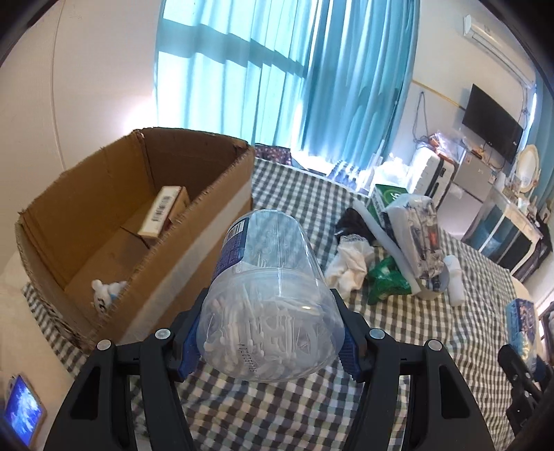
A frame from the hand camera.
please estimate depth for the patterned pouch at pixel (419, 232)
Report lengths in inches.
9.2 in
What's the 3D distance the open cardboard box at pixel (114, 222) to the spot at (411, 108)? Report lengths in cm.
203.5 cm
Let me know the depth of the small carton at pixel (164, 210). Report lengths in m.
0.200 m
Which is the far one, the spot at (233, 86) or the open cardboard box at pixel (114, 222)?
The spot at (233, 86)
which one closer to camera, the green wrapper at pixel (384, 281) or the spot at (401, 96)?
The green wrapper at pixel (384, 281)
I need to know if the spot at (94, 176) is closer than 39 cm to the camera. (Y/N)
Y
